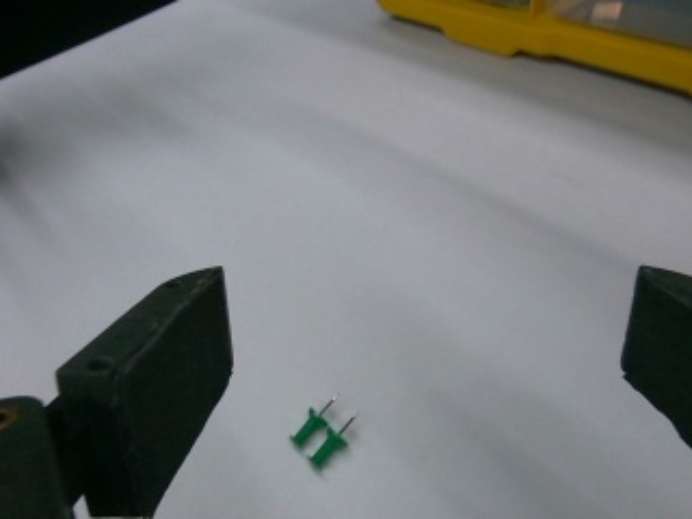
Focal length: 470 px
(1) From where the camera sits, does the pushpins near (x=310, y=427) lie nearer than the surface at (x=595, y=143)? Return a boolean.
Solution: True
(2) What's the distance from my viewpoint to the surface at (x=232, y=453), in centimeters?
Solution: 17.0 cm
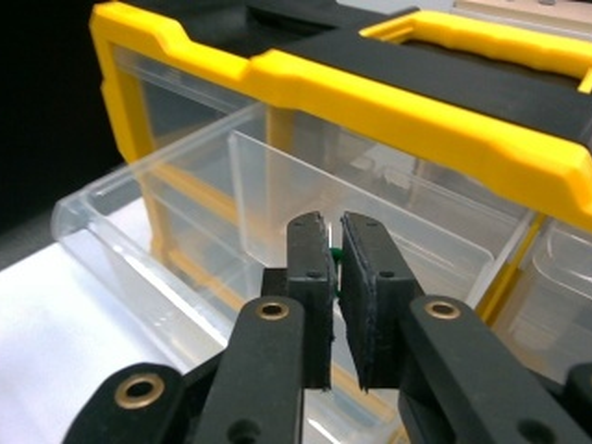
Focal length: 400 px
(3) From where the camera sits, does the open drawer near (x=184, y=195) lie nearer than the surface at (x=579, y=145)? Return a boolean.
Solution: False
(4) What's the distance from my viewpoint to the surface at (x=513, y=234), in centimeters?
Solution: 12.2 cm
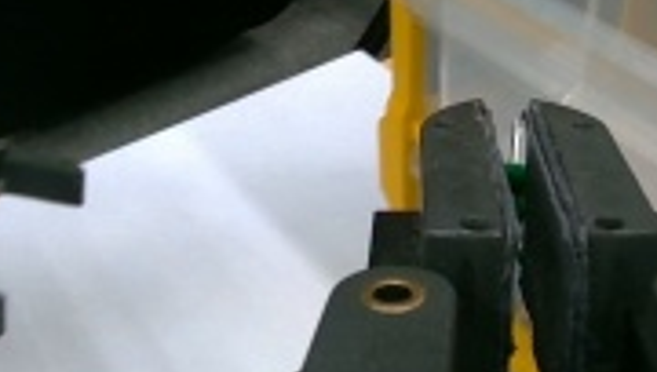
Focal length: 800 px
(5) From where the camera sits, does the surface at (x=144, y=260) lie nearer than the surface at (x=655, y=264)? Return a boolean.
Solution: False
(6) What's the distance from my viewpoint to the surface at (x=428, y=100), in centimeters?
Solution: 41.9 cm
